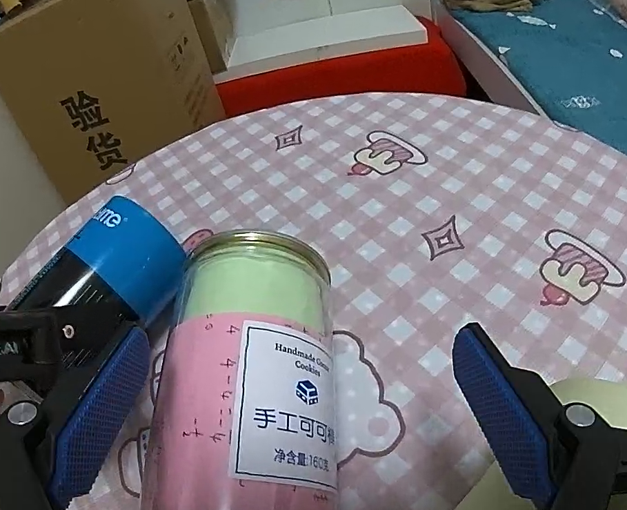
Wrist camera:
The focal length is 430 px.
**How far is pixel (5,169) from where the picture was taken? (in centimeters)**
Approximately 81.4 centimeters

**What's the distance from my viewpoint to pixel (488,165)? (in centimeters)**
Approximately 26.0 centimeters

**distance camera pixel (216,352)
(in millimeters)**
Approximately 135 millimeters

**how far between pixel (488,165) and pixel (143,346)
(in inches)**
Approximately 9.3 inches

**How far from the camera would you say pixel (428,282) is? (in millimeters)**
Approximately 214 millimeters

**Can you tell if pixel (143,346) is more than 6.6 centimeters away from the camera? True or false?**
True

